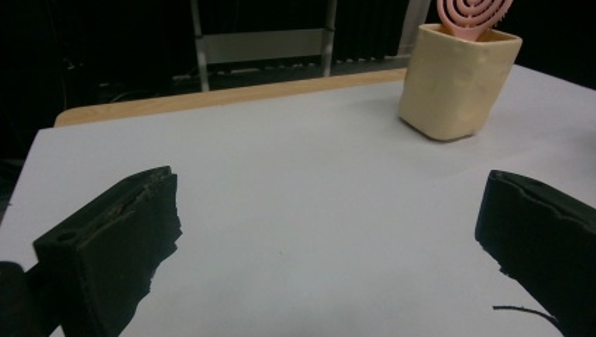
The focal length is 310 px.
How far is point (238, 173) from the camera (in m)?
0.285
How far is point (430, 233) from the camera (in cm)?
23.7
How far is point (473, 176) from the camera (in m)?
0.302
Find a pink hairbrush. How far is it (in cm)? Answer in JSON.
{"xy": [468, 20], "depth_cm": 31.6}
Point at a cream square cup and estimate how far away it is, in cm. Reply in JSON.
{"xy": [458, 68], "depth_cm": 29.7}
